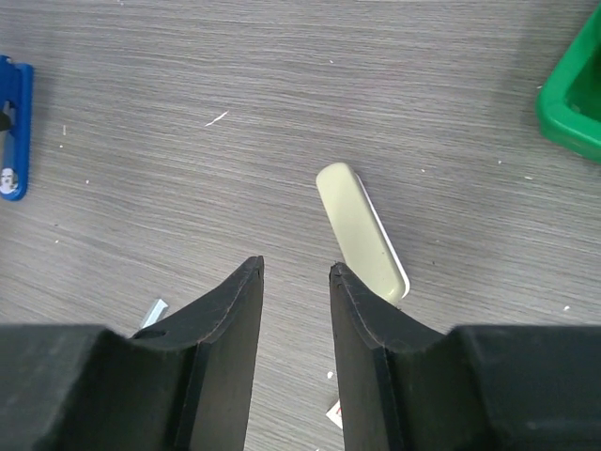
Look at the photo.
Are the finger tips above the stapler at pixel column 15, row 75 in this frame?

No.

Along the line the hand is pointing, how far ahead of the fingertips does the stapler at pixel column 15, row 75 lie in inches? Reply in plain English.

Looks like 11.6 inches.

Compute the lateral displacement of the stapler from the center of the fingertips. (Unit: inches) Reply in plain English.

Around 12.2 inches to the left.

